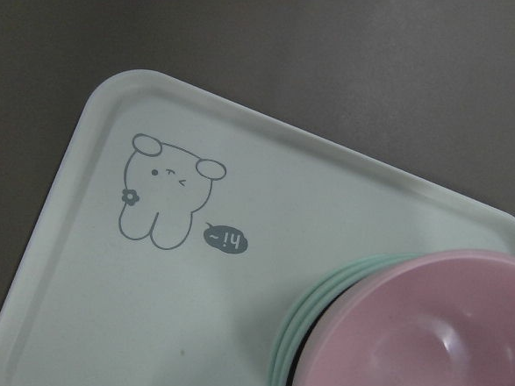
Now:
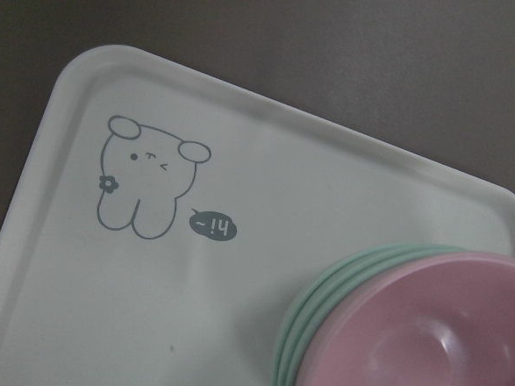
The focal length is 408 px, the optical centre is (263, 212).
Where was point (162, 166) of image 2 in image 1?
[181, 182]
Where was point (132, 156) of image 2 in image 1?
[153, 172]
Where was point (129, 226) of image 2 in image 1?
[147, 237]
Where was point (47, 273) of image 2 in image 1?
[72, 277]
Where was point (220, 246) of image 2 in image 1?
[231, 258]
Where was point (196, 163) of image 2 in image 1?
[211, 180]
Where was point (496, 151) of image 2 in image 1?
[500, 176]
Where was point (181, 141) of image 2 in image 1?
[198, 159]
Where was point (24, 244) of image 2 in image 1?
[51, 250]
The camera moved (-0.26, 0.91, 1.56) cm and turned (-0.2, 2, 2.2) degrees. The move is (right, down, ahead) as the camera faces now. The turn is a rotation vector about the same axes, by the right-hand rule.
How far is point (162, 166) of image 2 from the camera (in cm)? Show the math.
Same point in image 1: (181, 182)
Lens distortion: small
Corrected for the turn = (181, 182) rotated by (0.2, -2, -2.2) degrees = (165, 184)
Disparity in y = 184 − 166 = 18 px
Pixels from centre = 184 − 212 = -28 px
Depth = (focal length × move down − pixels from centre × move ahead) ÷ disparity = (408 × 0.91 − (-28) × 1.56) ÷ 18 = (371.28 − (-43.68)) ÷ 18 = 414.96 ÷ 18 = 23.1 cm
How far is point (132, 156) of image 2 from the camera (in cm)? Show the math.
Same point in image 1: (153, 172)
Lens distortion: small
Corrected for the turn = (153, 172) rotated by (0.2, -2, -2.2) degrees = (136, 175)
Disparity in y = 175 − 156 = 19 px
Pixels from centre = 175 − 212 = -37 px
Depth = (focal length × move down − pixels from centre × move ahead) ÷ disparity = (408 × 0.91 − (-37) × 1.56) ÷ 19 = (371.28 − (-57.72)) ÷ 19 = 429 ÷ 19 = 22.6 cm
